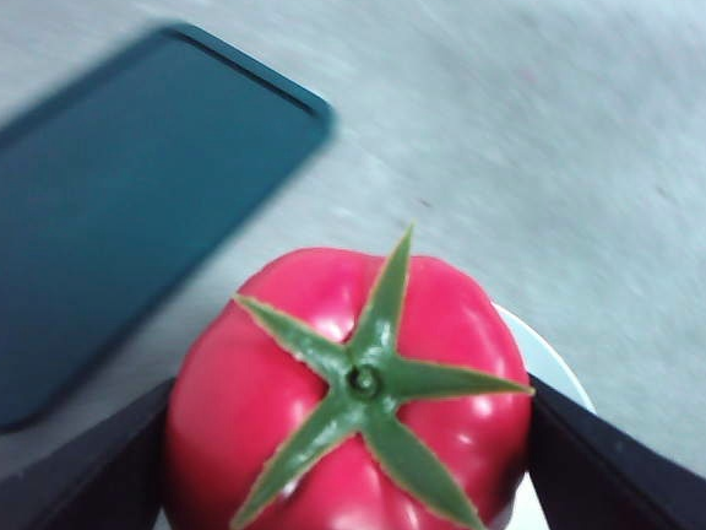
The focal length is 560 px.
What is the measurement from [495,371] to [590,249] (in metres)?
0.27

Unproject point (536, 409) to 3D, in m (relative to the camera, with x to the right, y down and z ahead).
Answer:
(0.035, 0.027, 0.107)

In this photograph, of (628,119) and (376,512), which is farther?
(628,119)

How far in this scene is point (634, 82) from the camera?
44.4 centimetres

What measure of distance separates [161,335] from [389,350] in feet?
0.68

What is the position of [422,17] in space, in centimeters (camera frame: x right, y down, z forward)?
(5.7, -20.4, 45.9)

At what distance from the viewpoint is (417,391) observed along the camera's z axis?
10.5 centimetres

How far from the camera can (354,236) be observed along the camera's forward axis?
1.096ft

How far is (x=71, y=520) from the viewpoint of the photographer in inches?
3.20

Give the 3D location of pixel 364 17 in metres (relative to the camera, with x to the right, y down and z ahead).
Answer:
(0.009, -0.200, 0.450)

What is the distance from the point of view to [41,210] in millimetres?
315

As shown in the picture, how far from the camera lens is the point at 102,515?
0.09 m

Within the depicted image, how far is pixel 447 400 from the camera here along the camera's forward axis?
0.352ft

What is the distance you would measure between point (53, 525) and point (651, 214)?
386mm

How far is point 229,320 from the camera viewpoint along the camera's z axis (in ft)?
0.39

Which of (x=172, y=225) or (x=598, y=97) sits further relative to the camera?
(x=598, y=97)

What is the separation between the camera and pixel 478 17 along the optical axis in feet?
1.53

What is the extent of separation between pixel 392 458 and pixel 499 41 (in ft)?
1.41

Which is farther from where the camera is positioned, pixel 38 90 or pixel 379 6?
pixel 379 6

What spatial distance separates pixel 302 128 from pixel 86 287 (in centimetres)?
16.8

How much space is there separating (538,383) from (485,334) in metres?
0.01

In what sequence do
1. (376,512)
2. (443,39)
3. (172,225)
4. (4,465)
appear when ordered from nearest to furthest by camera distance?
1. (376,512)
2. (4,465)
3. (172,225)
4. (443,39)

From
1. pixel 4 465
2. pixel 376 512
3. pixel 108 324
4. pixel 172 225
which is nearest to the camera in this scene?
pixel 376 512
